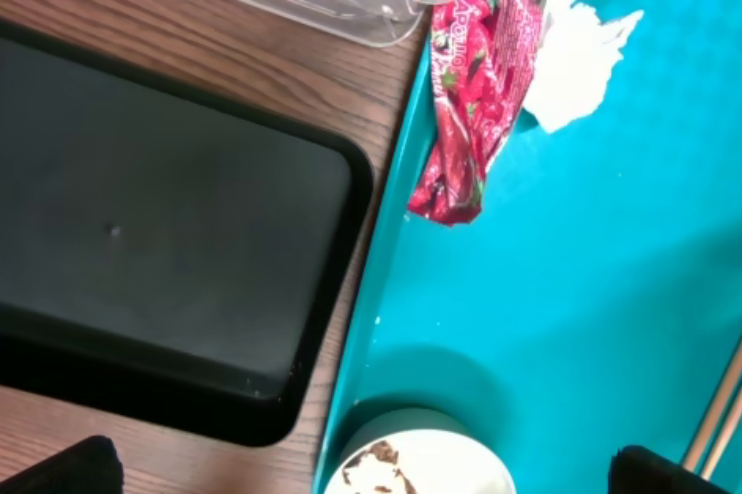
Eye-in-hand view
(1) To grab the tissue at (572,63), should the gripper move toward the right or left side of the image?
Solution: Right.
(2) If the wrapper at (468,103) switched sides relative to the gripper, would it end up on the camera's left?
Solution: Yes.
